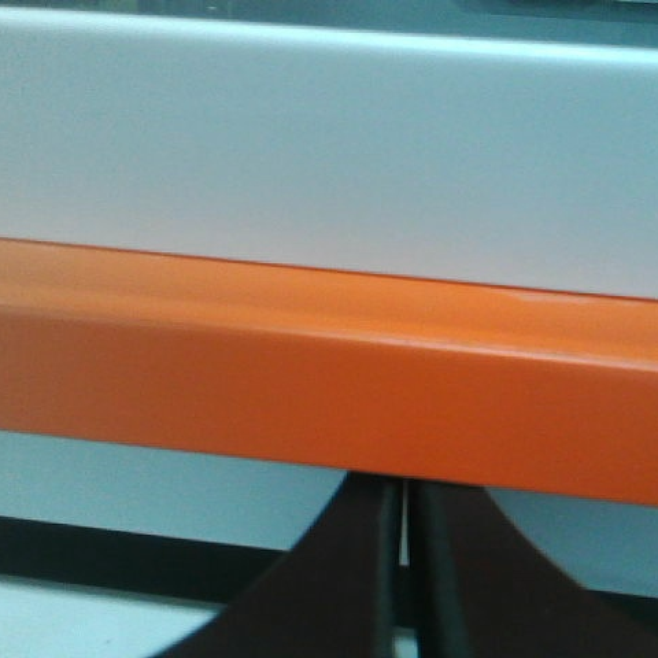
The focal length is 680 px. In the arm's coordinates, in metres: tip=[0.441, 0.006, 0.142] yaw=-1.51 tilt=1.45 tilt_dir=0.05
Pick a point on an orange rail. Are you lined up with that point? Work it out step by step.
Orange rail: pixel (403, 385)
Where the gripper would land if lowered straight down: (405, 474)
Error right in the image ≈ -0.002 m
Error up in the image ≈ -0.006 m (measured in the arm's xy plane; from this camera angle, the point appears above the landing spot)
Image right, in the arm's axes = (cos(yaw), sin(yaw)) = (cos(-1.51), sin(-1.51)) = (0.061, -0.998)
Image up, in the arm's axes = (-sin(yaw), cos(yaw)) = (0.998, 0.061)
Move = error right × image right + error up × image up = -0.002 × (0.061, -0.998) + (-0.006) × (0.998, 0.061) = (-0.006, 0.002) m
Goal = tip + move = (0.441, 0.006) + (-0.006, 0.002) = (0.435, 0.008) m
Distance to move = √((-0.006)² + 0.002²) = 0.006 m
Lined up (within 0.02 m)? 0.006 < 0.02, so yes
